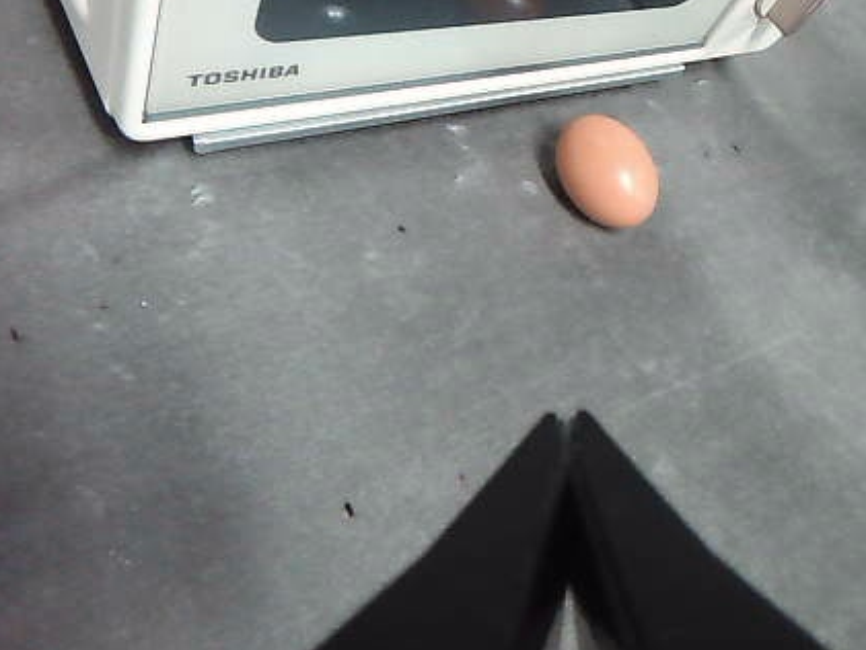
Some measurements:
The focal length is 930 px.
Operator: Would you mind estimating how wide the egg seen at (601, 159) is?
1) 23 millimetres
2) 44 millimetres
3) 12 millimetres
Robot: 2
